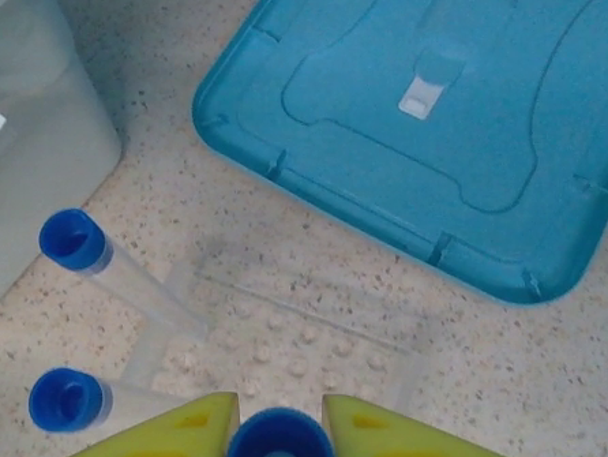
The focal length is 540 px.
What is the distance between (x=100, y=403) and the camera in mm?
135

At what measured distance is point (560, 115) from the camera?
0.327 metres

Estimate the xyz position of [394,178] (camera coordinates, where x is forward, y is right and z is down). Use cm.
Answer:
(31.6, 5.3, -3.0)

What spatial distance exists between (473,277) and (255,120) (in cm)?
15.8

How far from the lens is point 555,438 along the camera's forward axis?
0.274 m

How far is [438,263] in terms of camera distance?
0.294 meters

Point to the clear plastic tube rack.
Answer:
[308,336]

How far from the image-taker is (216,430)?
0.076 metres

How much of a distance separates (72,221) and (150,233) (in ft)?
0.568

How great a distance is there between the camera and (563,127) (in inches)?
12.78

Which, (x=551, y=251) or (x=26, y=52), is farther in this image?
(x=551, y=251)

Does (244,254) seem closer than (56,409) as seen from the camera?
No

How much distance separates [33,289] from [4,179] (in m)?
0.093

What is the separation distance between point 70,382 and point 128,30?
0.301 meters

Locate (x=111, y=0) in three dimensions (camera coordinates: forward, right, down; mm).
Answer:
(373, -138, -164)

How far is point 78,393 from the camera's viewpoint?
13.0cm

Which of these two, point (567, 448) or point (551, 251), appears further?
point (551, 251)

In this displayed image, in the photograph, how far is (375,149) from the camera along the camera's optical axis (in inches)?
12.69
